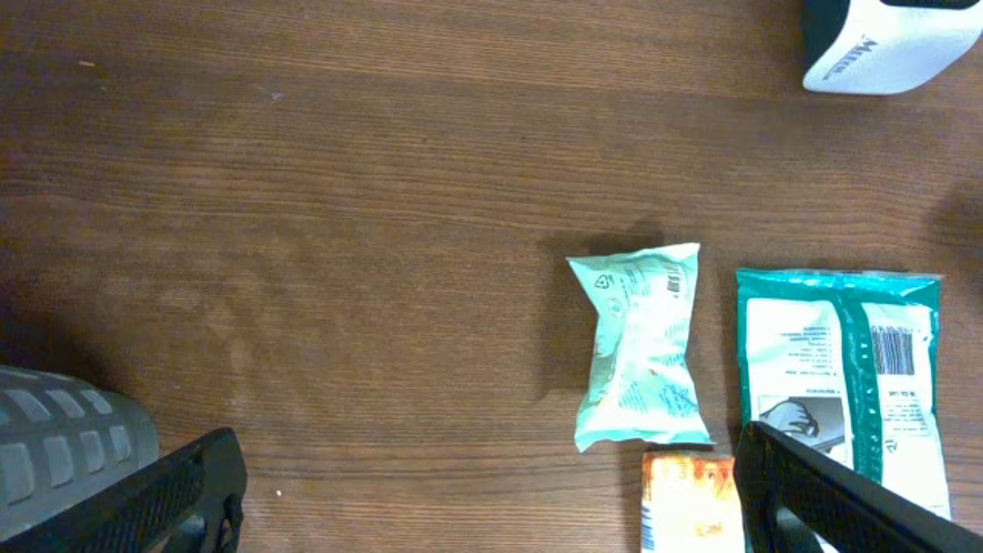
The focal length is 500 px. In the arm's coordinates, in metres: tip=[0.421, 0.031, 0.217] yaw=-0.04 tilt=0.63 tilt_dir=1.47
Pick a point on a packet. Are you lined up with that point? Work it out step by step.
Packet: at (639, 284)
Where the gripper would land if lowered vertically: (473, 390)
Error right in the picture ≈ 0.096 m
Error up in the picture ≈ 0.064 m
Picture right, in the arm's axes = (cos(yaw), sin(yaw)) = (cos(-0.04), sin(-0.04)) = (0.999, -0.040)
Picture up, in the arm's axes = (-sin(yaw), cos(yaw)) = (0.040, 0.999)
Move = error right × picture right + error up × picture up = 0.096 × (0.999, -0.040) + 0.064 × (0.040, 0.999) = (0.098, 0.060) m
New position = tip + move = (0.421, 0.031) + (0.098, 0.060) = (0.519, 0.091) m
Length of the move = √(0.098² + 0.060²) = 0.115 m
Lined up (within 0.02 m)? 0.115 ≥ 0.02, so no
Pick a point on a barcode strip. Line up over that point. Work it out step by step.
Barcode strip: at (893, 338)
Where the gripper would land if lowered vertically: (473, 390)
Error right in the picture ≈ 0.274 m
Error up in the picture ≈ 0.037 m
Picture right, in the arm's axes = (cos(yaw), sin(yaw)) = (cos(-0.04), sin(-0.04)) = (0.999, -0.040)
Picture up, in the arm's axes = (-sin(yaw), cos(yaw)) = (0.040, 0.999)
Move = error right × picture right + error up × picture up = 0.274 × (0.999, -0.040) + 0.037 × (0.040, 0.999) = (0.275, 0.026) m
New position = tip + move = (0.421, 0.031) + (0.275, 0.026) = (0.696, 0.057) m
Length of the move = √(0.275² + 0.026²) = 0.276 m
Lined up already (within 0.02 m)? 0.276 ≥ 0.02, so no
